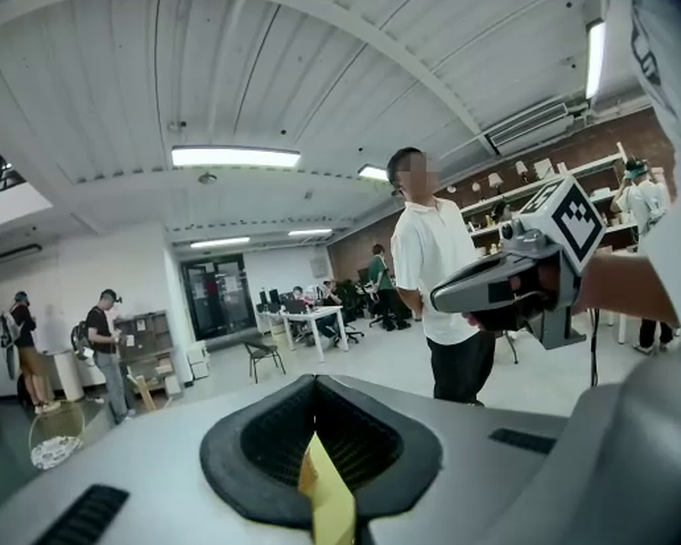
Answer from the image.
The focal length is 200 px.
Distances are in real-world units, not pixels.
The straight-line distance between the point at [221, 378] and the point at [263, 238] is 3.46 meters.
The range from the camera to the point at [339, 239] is 6.26 meters.
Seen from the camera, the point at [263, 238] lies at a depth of 4.88 meters.
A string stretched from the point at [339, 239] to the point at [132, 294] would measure 5.42 meters.
